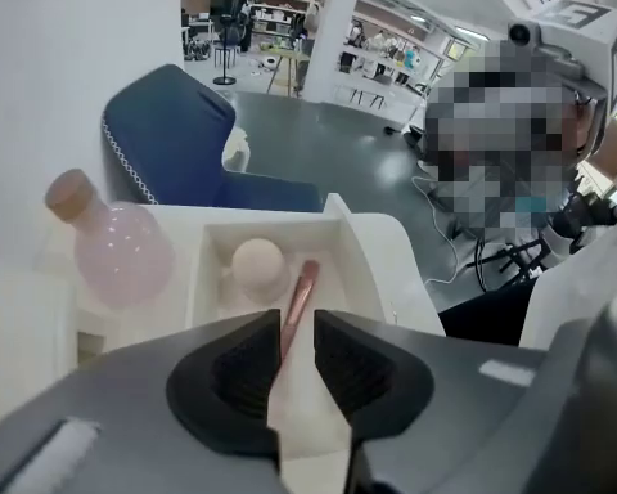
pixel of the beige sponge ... <256, 263>
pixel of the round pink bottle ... <118, 252>
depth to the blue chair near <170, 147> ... 11.0 inches
